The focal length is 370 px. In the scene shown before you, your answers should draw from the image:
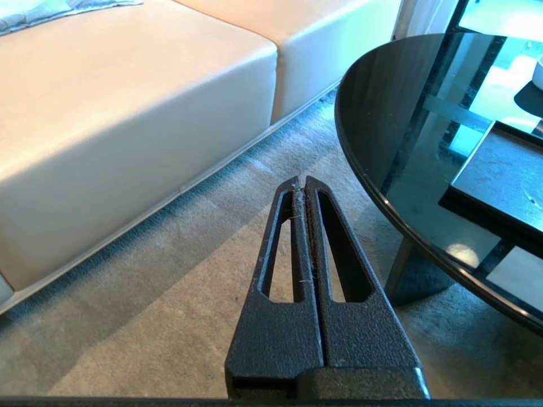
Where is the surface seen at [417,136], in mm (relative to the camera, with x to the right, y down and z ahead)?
(259, -118, 658)

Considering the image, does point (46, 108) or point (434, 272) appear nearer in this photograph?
point (46, 108)

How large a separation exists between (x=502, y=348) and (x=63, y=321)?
1.014m

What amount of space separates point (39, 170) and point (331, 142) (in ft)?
3.321

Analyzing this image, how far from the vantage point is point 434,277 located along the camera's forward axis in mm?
857

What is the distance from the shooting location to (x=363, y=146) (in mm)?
627

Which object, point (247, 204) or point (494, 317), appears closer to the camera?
point (494, 317)

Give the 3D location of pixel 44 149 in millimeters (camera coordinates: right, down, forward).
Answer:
(-365, -86, 595)

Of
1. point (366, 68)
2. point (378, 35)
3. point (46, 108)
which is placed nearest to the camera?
point (46, 108)

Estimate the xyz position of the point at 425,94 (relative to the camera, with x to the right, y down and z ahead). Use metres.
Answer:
(0.318, -0.225, 0.766)

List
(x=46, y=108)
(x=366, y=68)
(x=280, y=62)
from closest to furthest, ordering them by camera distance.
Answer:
1. (x=46, y=108)
2. (x=366, y=68)
3. (x=280, y=62)

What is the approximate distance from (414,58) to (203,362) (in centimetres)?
83.9

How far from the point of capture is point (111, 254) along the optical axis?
0.964m

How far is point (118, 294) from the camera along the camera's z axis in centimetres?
88.5

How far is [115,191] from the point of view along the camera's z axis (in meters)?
0.757

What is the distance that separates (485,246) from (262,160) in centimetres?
89.4

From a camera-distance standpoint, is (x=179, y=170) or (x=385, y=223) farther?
(x=385, y=223)

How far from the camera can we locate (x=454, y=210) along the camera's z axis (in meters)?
0.529

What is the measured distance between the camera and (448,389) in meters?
0.778

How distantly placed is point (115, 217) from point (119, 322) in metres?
0.240

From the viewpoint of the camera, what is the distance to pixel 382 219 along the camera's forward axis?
1126mm

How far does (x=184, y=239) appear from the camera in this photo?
1.022 meters

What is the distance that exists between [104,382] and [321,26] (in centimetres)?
105.5
